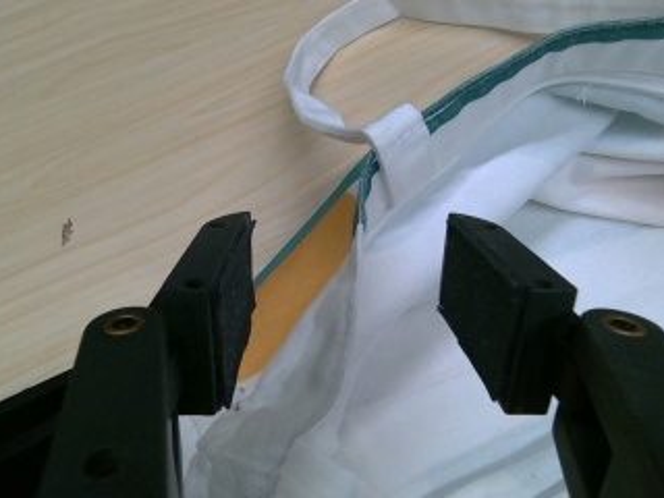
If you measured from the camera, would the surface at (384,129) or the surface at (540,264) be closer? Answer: The surface at (540,264)
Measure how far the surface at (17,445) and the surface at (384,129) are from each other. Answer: About 5.3 in
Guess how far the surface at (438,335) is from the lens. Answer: About 8.5 in
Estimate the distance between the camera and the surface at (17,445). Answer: About 2.5 in
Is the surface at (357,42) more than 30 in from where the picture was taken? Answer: No
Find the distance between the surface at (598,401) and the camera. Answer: About 2.6 in
